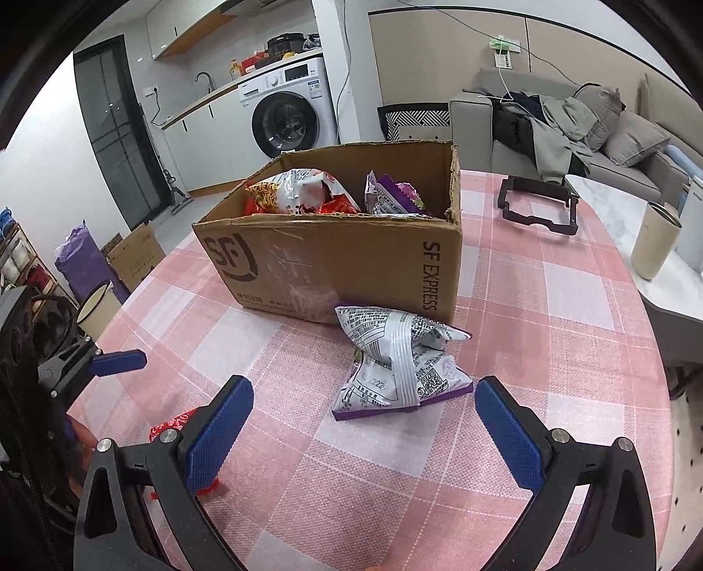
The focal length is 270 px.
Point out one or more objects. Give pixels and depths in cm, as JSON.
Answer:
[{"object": "cardboard SF box", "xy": [334, 259], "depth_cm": 17.4}, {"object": "crumpled silver-and-purple snack bag", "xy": [396, 360], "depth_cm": 14.7}]

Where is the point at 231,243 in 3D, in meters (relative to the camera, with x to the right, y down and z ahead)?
(-0.106, -0.048, 0.194)

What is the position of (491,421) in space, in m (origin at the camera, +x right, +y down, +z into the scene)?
(0.049, 0.045, 0.088)

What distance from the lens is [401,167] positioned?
10.60 inches

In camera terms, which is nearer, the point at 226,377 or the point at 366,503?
the point at 366,503

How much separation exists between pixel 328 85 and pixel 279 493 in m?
1.85

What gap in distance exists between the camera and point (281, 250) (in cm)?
18.3

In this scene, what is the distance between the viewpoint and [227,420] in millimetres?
81

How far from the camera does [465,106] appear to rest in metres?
1.00

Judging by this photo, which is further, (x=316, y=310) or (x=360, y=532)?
(x=316, y=310)

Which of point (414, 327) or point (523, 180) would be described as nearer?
point (414, 327)

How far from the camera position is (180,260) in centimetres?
39.0

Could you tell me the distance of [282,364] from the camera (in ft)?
0.72

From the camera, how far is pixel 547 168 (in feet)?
2.92

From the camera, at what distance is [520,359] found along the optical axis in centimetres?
18.9

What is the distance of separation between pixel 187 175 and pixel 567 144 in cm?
320.6

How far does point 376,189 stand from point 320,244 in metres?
0.10

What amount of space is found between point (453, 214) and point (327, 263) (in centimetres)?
8.7
